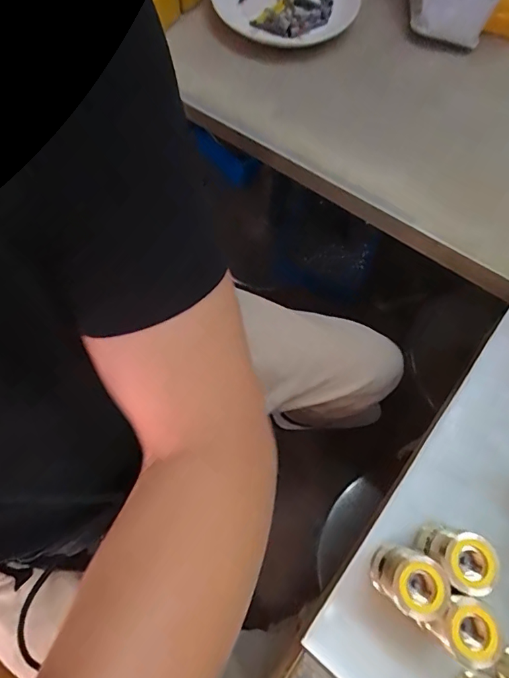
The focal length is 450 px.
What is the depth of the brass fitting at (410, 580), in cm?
35.2
